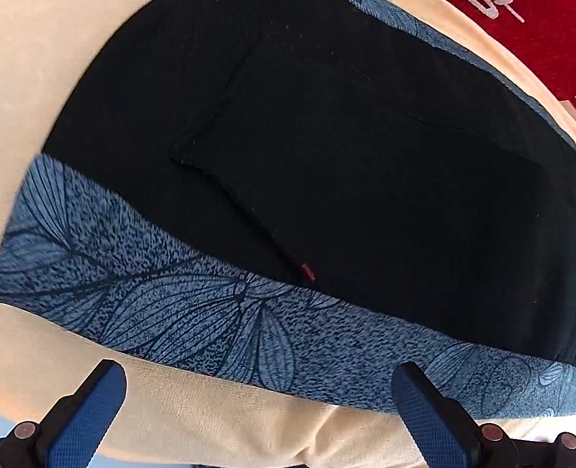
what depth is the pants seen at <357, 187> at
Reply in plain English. The camera is 16.5 cm from the pants seen at <357, 187>.
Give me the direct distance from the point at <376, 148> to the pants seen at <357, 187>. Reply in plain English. Straight line: 3.1 cm.
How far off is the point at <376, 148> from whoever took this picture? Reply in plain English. Estimated at 17.6 cm.
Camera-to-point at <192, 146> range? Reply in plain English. The depth is 14.9 cm.
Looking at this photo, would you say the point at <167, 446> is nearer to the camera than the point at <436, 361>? yes
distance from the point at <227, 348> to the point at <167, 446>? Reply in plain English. Best guess: 6.6 cm.
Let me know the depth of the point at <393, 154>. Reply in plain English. About 17.8 cm.
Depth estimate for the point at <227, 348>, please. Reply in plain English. Approximately 12.7 cm.
